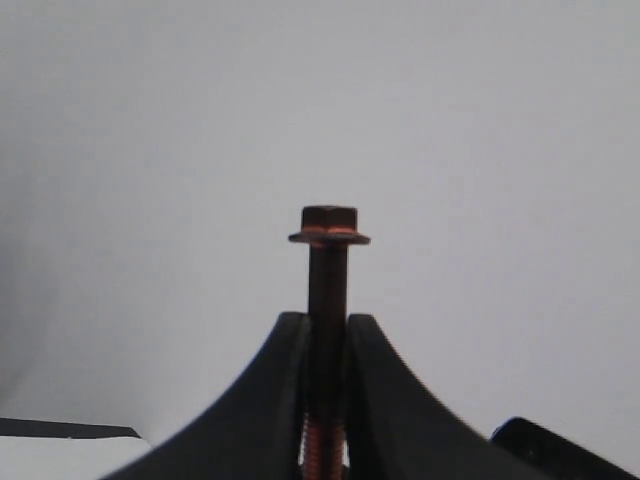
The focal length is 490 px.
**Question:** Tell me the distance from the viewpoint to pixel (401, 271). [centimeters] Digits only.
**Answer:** 68.8

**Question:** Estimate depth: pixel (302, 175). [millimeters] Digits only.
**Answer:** 743

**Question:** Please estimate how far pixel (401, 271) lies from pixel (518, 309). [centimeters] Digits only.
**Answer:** 15.6

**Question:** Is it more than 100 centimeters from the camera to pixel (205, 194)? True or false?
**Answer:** False

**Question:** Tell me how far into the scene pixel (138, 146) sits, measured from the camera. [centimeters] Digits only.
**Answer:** 79.9

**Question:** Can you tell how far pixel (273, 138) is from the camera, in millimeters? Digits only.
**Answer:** 757

